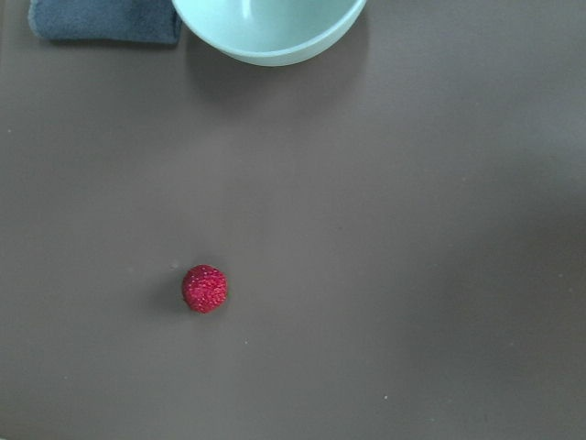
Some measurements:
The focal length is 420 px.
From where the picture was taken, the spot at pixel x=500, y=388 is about 27 centimetres away.
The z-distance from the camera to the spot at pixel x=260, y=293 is 30 centimetres.
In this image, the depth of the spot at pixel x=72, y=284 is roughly 32 centimetres.
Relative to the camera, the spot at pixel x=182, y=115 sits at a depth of 32 centimetres.
